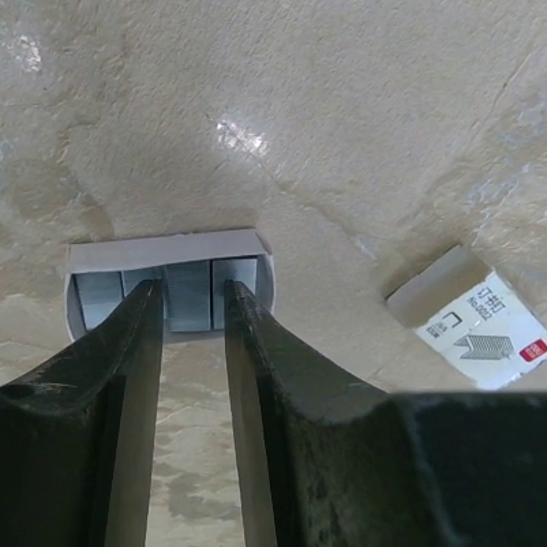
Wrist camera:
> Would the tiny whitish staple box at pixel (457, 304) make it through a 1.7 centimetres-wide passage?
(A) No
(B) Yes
(A) No
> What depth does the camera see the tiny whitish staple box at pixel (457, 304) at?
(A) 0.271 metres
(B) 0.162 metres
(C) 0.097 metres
(B) 0.162 metres
